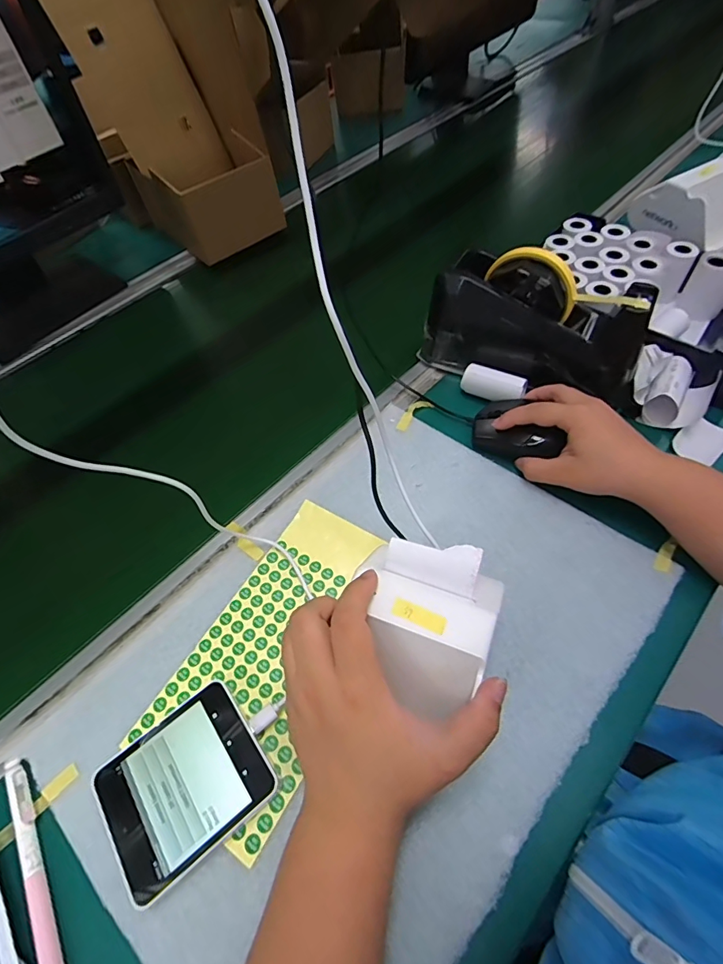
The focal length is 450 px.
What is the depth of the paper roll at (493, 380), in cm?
46.5
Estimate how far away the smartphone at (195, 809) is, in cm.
29.5
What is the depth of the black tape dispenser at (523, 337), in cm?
44.4
